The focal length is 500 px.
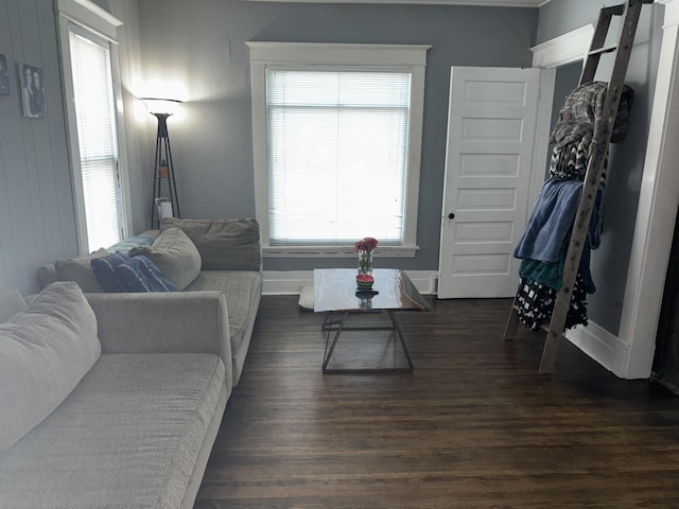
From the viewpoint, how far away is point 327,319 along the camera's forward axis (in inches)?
155

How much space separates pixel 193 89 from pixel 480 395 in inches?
132

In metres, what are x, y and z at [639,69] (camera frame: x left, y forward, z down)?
(-1.77, 2.94, -1.09)

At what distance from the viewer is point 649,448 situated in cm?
237

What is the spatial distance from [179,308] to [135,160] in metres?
2.17

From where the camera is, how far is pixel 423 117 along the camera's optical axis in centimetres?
443

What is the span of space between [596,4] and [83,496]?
3955 millimetres

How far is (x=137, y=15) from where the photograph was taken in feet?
13.4

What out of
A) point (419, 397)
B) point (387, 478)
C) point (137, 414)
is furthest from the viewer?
point (419, 397)

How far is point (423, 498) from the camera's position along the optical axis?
2.03 meters

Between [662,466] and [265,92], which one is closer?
[662,466]

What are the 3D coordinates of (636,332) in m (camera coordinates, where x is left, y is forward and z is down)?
(-1.77, 2.98, 0.47)

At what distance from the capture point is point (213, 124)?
4.36 meters

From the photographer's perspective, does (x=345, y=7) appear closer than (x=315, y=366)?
No

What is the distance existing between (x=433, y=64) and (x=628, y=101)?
1.82m

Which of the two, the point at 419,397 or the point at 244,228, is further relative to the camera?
the point at 244,228

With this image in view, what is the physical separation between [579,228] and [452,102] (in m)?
1.73

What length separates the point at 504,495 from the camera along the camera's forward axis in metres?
2.05

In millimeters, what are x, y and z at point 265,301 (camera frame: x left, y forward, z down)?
(661, 4477, 423)

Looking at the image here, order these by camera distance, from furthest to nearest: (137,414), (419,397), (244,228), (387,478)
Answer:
1. (244,228)
2. (419,397)
3. (387,478)
4. (137,414)

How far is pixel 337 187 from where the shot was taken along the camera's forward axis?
14.9 feet

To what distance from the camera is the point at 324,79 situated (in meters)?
4.30

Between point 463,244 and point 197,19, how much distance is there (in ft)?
9.75
